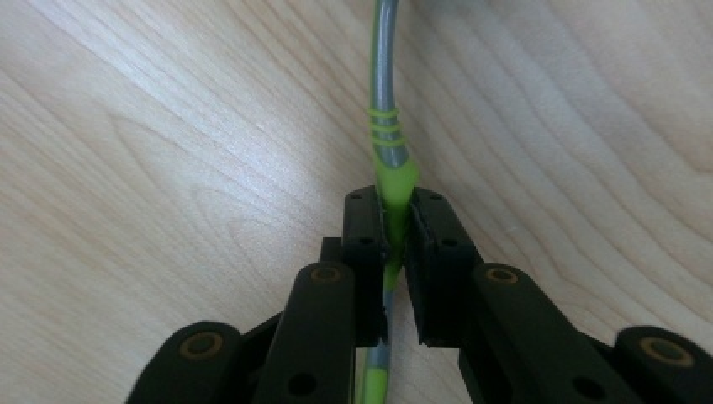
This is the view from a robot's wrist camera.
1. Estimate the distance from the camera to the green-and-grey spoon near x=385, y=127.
Approx. 3.3 inches.
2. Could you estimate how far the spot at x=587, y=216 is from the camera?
Approx. 4.8 inches.
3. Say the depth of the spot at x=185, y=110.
Approx. 4.2 inches.
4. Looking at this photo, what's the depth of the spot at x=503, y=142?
Approx. 4.5 inches.
